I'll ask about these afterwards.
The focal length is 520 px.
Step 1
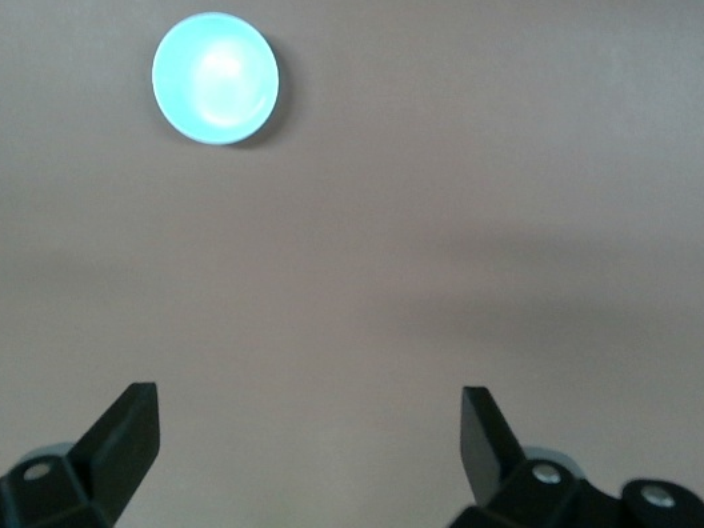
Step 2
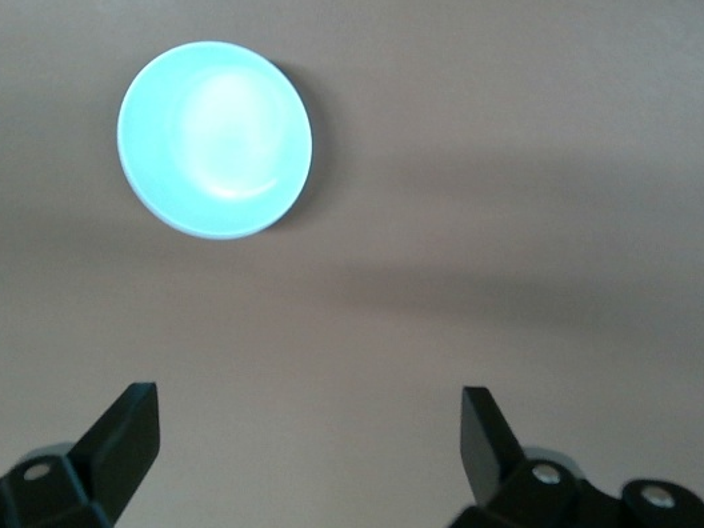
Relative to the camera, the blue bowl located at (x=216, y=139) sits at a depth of 351 millimeters.
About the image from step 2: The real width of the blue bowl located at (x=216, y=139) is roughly 119 millimeters.
